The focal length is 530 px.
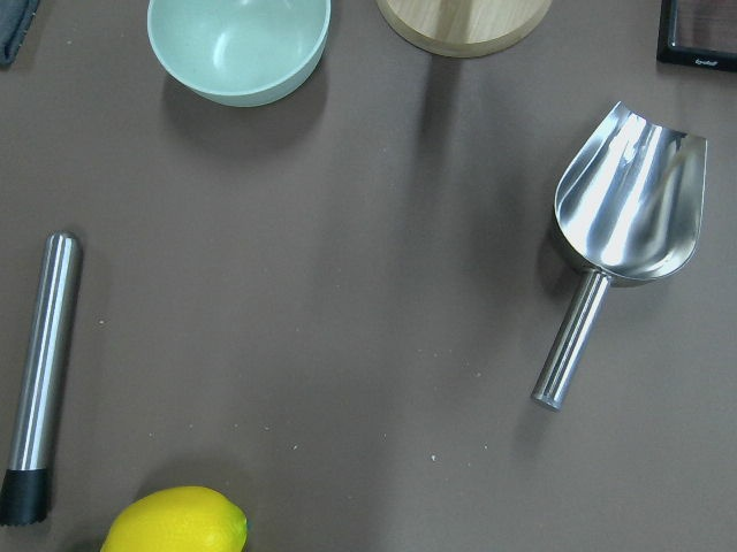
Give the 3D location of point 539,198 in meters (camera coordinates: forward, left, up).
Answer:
(0.403, -0.128, 0.057)

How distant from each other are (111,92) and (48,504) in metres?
0.322

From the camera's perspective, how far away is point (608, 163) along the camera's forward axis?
0.378 metres

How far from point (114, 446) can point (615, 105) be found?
0.455 metres

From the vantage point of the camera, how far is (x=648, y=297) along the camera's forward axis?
0.384 m

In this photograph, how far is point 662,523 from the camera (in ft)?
1.162

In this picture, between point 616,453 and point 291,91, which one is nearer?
point 616,453

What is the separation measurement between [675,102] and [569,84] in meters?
0.081

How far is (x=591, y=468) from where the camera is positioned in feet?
1.192

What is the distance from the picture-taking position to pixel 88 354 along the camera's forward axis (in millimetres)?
398

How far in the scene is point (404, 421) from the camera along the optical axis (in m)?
0.376

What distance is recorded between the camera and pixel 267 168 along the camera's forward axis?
419mm

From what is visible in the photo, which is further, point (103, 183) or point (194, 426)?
point (103, 183)

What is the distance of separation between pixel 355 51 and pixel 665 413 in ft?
1.178

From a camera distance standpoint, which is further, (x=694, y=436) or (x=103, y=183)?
(x=103, y=183)

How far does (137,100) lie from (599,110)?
1.213 feet

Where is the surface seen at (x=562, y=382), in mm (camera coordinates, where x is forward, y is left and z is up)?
(322, -117, -66)

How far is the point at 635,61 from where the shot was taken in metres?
0.419

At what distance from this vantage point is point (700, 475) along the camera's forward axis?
35.8cm

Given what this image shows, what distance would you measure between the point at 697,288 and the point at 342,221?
0.263m

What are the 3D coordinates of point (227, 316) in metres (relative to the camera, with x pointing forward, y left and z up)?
(0.398, 0.106, -0.032)
